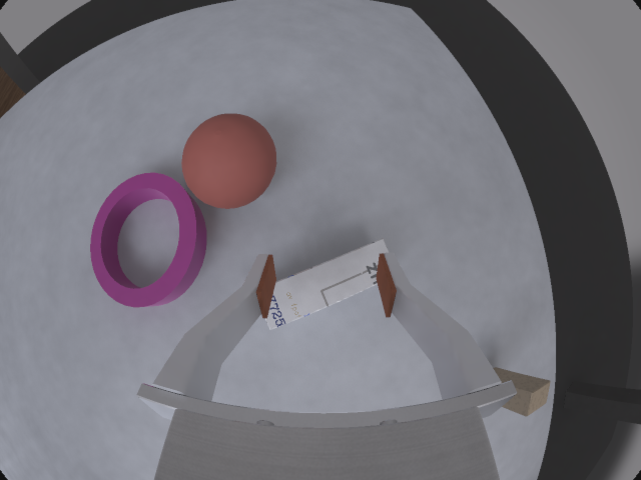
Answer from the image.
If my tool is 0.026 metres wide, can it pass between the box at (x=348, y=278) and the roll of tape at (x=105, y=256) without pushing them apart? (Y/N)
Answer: Y
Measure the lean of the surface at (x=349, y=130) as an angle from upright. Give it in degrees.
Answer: 90 degrees
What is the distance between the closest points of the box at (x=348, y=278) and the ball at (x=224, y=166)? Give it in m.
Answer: 0.055 metres
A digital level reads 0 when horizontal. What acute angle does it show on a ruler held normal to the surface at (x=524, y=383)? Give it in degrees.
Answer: 0 degrees
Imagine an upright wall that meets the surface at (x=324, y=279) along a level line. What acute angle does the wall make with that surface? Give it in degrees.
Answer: 90 degrees
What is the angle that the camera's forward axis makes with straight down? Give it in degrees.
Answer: 14 degrees
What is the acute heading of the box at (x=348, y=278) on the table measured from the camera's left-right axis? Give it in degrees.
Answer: 23 degrees
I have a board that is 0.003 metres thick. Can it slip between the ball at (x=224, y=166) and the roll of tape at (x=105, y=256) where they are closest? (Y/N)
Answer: Y
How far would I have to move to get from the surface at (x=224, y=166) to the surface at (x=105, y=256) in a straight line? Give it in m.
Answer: 0.129 metres
